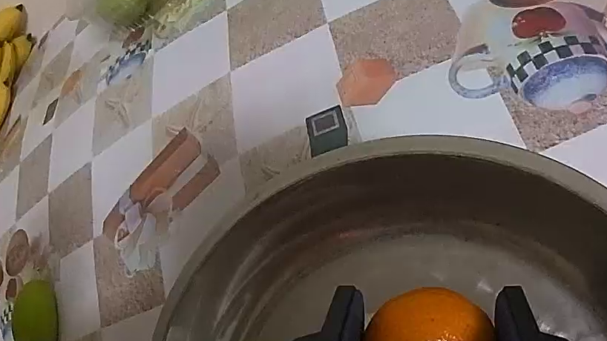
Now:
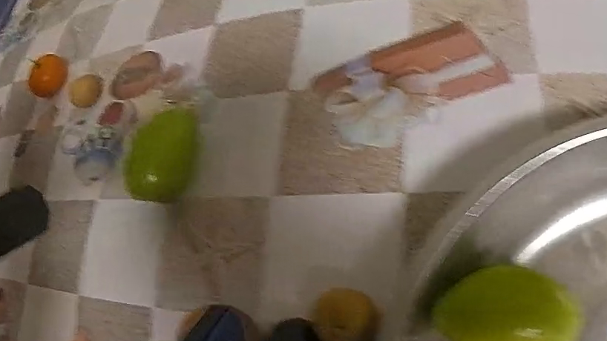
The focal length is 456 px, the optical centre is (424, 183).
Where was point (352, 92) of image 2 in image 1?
[125, 227]
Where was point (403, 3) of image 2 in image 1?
[147, 128]
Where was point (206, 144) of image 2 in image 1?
[61, 298]
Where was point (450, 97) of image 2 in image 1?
[181, 207]
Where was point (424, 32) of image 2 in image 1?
[161, 151]
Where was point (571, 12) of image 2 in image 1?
[268, 73]
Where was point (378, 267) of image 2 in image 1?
out of view
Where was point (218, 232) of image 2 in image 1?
out of view
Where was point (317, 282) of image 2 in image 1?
out of view
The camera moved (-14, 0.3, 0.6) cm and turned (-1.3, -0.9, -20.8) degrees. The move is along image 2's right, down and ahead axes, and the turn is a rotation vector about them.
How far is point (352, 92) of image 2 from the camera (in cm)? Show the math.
Match in image 1: (125, 227)
Lens distortion: too large to triangulate
Depth by eye ≈ 23.3 cm
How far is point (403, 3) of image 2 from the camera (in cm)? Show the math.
Match in image 1: (147, 128)
Lens distortion: too large to triangulate
Depth by eye ≈ 25.3 cm
